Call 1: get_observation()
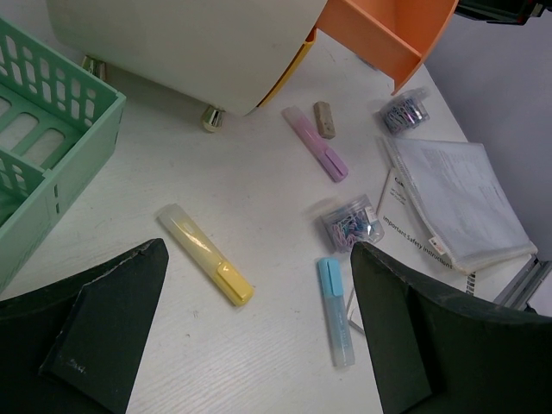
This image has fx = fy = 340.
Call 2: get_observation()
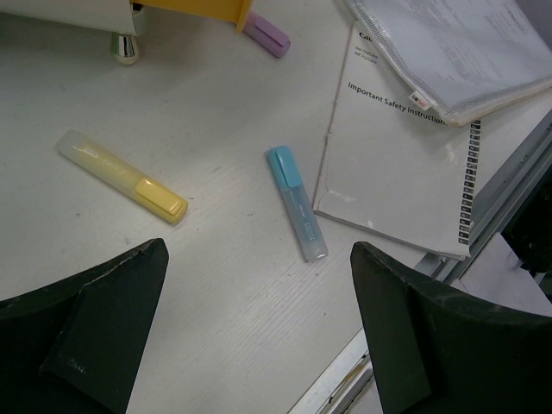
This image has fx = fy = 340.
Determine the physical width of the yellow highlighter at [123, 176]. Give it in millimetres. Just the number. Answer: 23
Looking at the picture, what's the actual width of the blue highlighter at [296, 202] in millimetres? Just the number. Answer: 24
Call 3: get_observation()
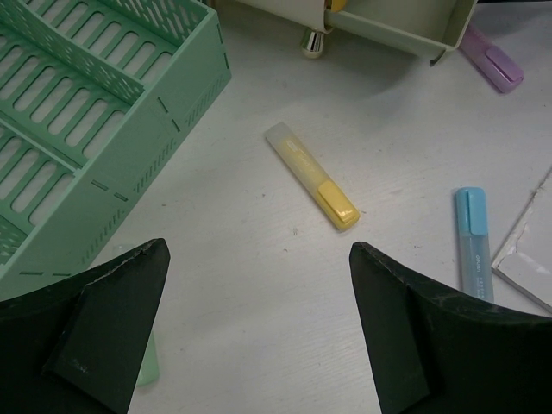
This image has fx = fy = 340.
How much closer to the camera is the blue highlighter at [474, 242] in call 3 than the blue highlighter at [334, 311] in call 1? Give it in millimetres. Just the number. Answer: 81
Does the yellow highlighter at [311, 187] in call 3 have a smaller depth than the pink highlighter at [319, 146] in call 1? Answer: Yes.
